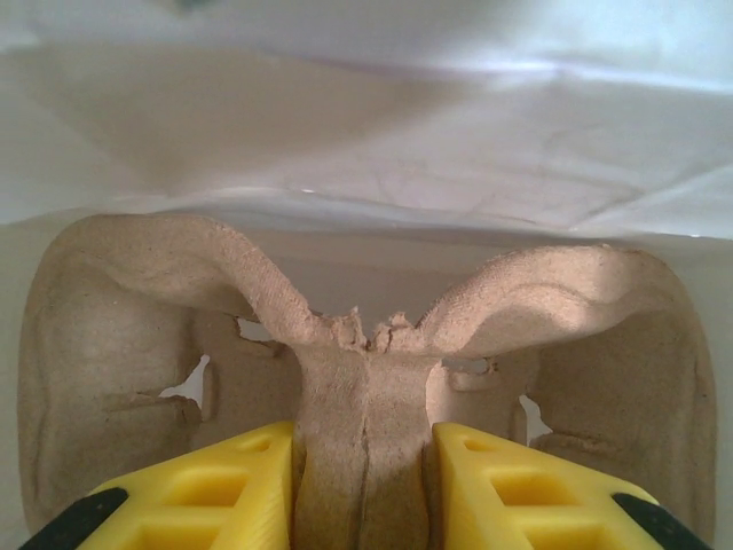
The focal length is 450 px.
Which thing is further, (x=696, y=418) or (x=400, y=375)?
(x=696, y=418)

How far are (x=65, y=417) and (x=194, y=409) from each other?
0.030 metres

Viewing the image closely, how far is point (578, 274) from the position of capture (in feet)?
0.268

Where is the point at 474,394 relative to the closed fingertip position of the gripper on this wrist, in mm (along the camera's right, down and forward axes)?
(29, -4, 25)

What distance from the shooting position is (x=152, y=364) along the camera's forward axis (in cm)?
11.9

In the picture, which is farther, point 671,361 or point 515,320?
point 671,361

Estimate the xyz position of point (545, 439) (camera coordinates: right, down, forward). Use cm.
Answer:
(5.3, 4.7, 12.8)

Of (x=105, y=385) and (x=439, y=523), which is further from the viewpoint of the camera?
(x=105, y=385)

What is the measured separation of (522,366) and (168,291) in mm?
93

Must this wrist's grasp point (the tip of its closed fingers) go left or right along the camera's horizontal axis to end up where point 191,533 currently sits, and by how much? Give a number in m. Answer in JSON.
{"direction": "left", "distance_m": 0.023}

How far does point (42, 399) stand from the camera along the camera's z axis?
10.5 centimetres

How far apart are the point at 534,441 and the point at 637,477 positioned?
2.6 cm

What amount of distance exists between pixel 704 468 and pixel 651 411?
0.016 metres

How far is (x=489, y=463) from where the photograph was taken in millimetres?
72

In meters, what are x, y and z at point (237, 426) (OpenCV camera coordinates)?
(-0.033, 0.040, 0.119)

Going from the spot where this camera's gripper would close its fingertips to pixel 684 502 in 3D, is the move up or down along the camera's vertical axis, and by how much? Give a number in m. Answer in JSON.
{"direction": "down", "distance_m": 0.021}

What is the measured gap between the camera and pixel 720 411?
10.6 centimetres

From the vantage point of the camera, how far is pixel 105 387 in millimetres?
114

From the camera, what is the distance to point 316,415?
0.077 metres

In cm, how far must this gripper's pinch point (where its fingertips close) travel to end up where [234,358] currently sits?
4.4

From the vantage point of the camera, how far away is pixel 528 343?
0.328ft

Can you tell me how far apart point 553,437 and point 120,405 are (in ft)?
0.390

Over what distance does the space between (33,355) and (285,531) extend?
0.242ft

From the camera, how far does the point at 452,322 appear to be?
73mm

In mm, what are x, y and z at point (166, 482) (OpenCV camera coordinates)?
(-29, 31, 66)
